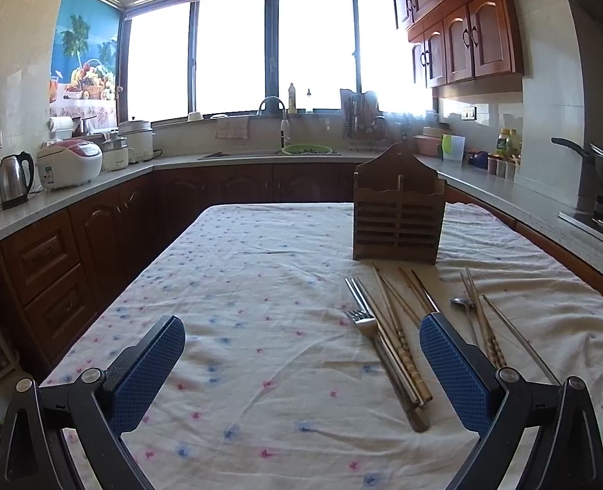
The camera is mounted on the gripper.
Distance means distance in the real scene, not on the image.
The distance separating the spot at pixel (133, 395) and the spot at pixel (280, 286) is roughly 317 mm.
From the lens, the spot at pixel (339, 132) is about 1871 mm away.
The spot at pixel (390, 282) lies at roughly 383 mm from the camera.
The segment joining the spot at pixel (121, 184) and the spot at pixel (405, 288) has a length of 1326 mm.
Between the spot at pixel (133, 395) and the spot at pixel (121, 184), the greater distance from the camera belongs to the spot at pixel (121, 184).
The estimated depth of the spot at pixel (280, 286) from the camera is 382 mm.
